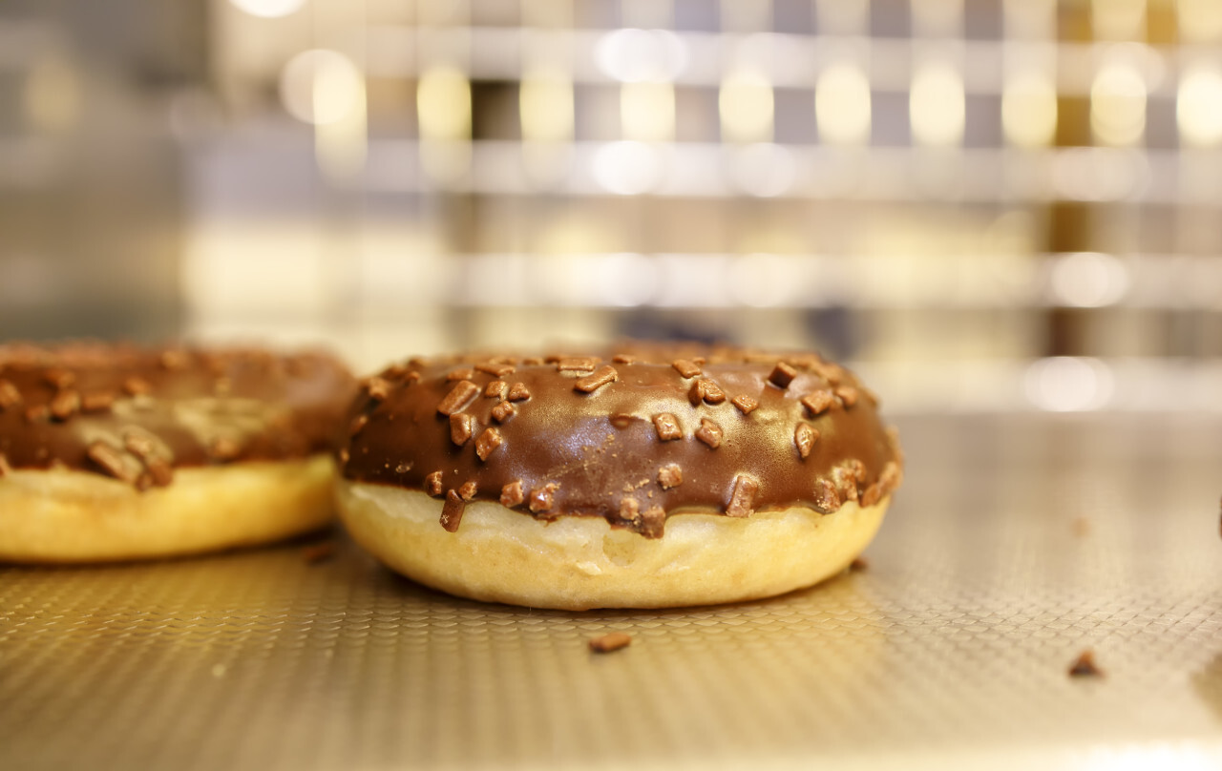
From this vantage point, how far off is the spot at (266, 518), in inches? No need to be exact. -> 10
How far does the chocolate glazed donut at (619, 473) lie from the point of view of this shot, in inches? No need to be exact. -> 8
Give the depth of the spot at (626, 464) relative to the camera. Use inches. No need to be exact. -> 8
